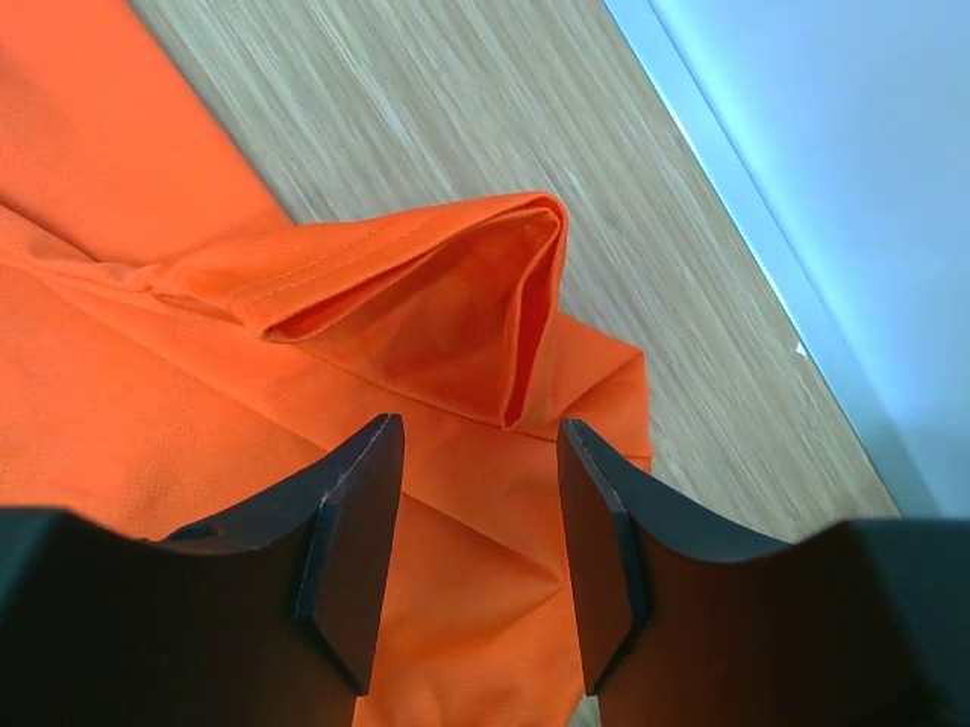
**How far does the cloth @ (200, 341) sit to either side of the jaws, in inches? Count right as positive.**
-3.4

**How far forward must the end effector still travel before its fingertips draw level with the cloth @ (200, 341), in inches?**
1.6

